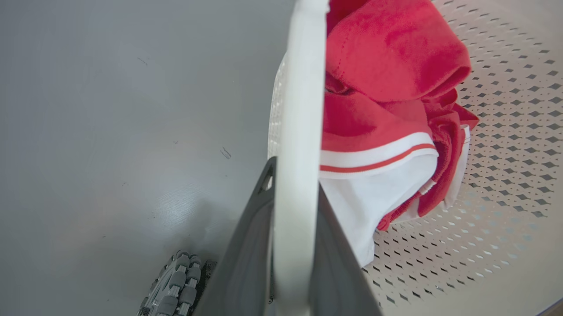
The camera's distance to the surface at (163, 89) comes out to 21 centimetres.
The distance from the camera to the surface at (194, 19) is 21 centimetres.
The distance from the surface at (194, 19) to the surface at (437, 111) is 24 centimetres.
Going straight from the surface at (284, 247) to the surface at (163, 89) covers 21 centimetres.
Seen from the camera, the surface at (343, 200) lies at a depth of 12 centimetres.
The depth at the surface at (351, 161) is 11 centimetres.
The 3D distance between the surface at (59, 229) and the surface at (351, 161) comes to 27 centimetres.
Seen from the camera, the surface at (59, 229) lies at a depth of 20 centimetres.
